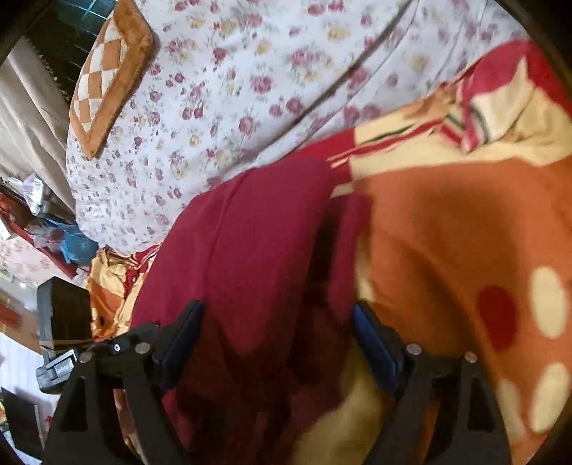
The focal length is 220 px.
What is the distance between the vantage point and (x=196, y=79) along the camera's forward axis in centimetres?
26.4

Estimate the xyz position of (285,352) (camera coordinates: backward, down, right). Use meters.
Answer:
(-0.102, 0.055, 0.004)

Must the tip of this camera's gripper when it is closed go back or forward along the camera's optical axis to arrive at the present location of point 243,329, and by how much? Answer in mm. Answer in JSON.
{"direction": "back", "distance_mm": 25}

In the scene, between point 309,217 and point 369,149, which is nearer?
point 309,217

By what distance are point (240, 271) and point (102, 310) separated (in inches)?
27.45

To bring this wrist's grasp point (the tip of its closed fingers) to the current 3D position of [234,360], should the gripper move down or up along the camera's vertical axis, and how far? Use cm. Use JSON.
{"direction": "down", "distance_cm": 2.2}

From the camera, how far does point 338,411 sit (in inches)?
3.39

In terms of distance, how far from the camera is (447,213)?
106 millimetres

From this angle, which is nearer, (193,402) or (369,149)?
(193,402)

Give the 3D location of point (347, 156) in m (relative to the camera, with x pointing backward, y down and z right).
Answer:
(-0.213, -0.094, 0.076)

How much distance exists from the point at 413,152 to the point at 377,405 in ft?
0.631

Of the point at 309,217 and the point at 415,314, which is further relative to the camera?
the point at 309,217

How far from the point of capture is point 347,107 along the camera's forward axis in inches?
8.38

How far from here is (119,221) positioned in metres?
0.528

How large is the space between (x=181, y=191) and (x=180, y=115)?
13.9cm

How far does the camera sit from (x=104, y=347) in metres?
0.111

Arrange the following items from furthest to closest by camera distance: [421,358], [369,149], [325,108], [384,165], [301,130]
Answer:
[301,130]
[325,108]
[369,149]
[384,165]
[421,358]

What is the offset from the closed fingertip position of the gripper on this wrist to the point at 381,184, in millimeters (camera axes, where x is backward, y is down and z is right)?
(-29, -85, 84)

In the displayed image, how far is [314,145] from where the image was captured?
0.252 m

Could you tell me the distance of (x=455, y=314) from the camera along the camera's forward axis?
0.239ft

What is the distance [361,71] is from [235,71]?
0.553 feet

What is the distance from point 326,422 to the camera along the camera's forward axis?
0.085 meters

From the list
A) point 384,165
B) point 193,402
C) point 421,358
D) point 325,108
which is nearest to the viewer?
point 421,358

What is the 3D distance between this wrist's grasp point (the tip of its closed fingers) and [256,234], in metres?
0.044

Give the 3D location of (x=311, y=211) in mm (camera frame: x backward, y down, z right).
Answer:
(-126, -19, 21)

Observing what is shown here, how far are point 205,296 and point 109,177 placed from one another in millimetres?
588

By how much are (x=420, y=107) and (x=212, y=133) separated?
0.275 m
